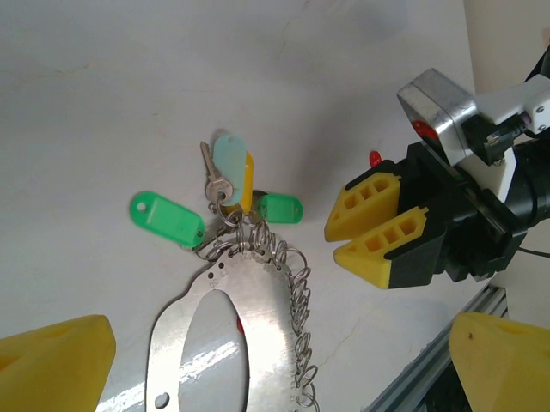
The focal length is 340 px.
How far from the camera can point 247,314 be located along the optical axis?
0.237 meters

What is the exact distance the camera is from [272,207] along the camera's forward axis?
25.6cm

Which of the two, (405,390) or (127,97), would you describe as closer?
(127,97)

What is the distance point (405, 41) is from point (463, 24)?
29.5 cm

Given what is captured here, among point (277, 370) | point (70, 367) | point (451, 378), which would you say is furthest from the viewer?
point (451, 378)

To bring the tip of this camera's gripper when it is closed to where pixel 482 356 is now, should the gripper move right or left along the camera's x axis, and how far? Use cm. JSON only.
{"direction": "right", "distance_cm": 4.8}

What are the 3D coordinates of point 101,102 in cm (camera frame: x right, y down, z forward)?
(-9.5, -5.6, 18.3)

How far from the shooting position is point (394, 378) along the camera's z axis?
1.215 feet

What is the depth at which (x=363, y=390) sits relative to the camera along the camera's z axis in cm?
32.8

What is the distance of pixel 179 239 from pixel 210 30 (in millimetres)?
149

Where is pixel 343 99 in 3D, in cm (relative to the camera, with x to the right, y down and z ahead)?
(6.9, -10.8, 34.4)

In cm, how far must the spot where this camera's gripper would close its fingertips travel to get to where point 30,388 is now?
5.7

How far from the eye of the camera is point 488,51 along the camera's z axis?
67.2 centimetres

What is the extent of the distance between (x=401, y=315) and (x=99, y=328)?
1.213ft

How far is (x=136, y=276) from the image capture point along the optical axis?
18.9 cm

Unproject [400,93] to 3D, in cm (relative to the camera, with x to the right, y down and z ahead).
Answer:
(7.0, -6.3, 18.9)

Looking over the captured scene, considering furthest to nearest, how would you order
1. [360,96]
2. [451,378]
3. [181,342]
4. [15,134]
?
[451,378]
[360,96]
[181,342]
[15,134]

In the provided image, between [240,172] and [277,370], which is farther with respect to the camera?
[277,370]

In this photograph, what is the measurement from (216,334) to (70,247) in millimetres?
105

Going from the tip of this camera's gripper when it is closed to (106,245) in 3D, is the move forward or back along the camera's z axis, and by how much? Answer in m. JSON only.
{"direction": "forward", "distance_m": 0.086}

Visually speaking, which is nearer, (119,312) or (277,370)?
(119,312)

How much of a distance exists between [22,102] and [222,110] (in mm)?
116

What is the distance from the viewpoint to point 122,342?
0.180 metres

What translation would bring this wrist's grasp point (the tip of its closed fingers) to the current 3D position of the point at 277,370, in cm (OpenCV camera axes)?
(0.0, 8.9, 15.9)

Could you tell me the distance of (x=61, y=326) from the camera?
84 mm

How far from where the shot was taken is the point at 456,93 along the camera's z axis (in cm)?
16.9

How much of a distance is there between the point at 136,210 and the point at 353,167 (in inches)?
8.92
